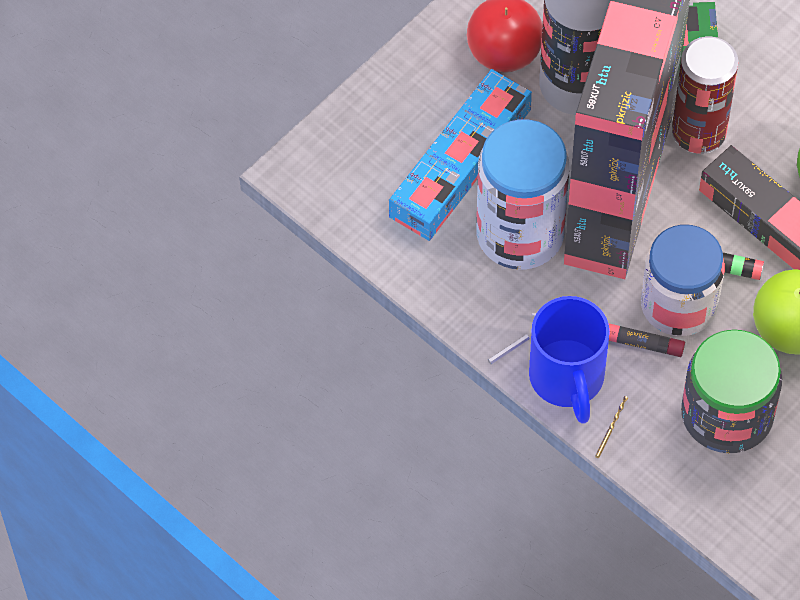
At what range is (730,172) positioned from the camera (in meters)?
2.88

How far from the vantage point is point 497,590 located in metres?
3.68

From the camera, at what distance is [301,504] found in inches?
147.01

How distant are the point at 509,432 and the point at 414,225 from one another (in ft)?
3.07

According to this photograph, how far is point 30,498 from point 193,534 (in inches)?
13.40

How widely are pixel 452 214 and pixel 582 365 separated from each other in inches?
9.75

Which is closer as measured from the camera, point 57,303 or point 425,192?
point 425,192

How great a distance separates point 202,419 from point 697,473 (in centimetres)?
114.0

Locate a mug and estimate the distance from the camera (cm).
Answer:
(569, 353), 282.8 cm

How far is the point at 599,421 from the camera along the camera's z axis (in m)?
2.80

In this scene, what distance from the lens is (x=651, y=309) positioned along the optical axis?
9.238 ft

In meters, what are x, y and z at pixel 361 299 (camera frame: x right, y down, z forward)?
(-0.049, -0.001, 3.866)

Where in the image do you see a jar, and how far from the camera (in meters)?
[522,194], 2.748 meters

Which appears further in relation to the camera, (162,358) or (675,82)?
(162,358)

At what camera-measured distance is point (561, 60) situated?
2876 millimetres

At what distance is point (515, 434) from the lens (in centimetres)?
377.6

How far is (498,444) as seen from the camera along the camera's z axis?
376.9 centimetres

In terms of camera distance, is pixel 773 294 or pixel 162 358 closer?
pixel 773 294

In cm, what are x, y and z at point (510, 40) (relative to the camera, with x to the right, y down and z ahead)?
(10.6, -24.9, 292.1)
